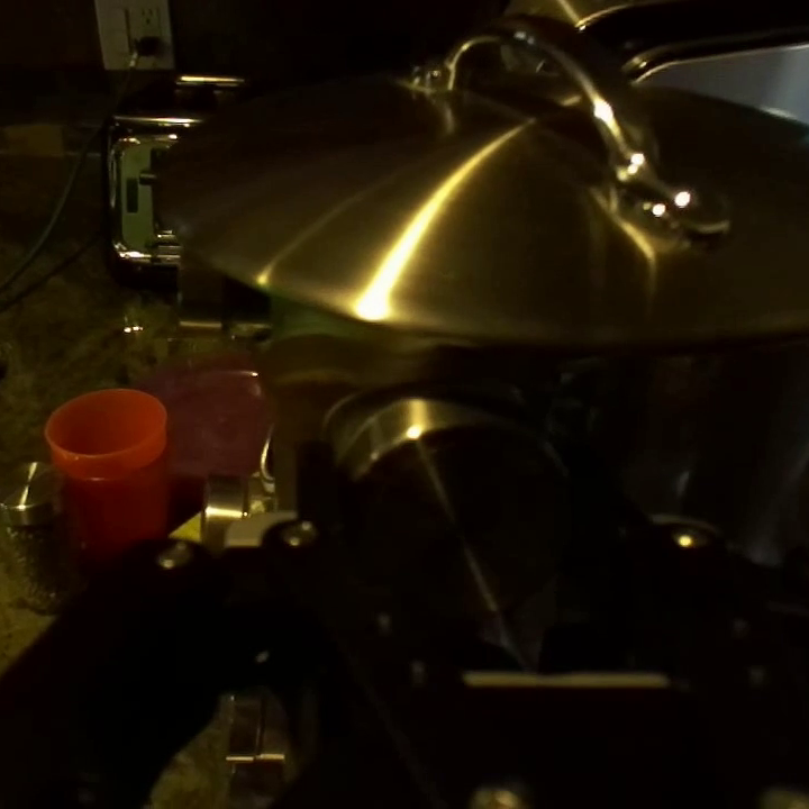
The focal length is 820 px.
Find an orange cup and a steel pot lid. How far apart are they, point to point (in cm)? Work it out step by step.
Orange cup: pixel (107, 425), depth ≈ 54.4 cm
Steel pot lid: pixel (421, 206), depth ≈ 16.6 cm
Offset across the image ≈ 15.7 cm
Depth offset = 54.4 − 16.6 = 37.8 cm
Total distance = √(offset across the image² + depth offset²) = √(15.7² + 37.8²) = 40.9 cm
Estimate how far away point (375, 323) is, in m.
0.143
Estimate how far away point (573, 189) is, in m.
0.170
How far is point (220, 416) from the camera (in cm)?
69.4
